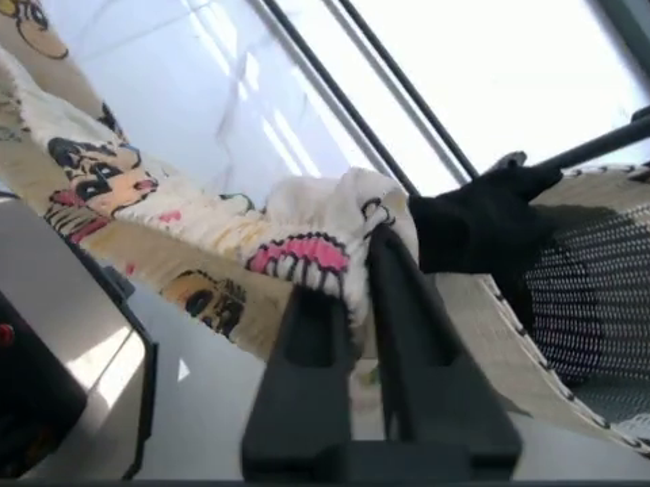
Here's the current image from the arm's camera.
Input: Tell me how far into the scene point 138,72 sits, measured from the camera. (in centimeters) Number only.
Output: 84.6
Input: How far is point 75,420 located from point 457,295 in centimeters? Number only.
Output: 48.9
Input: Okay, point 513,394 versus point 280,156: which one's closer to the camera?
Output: point 513,394
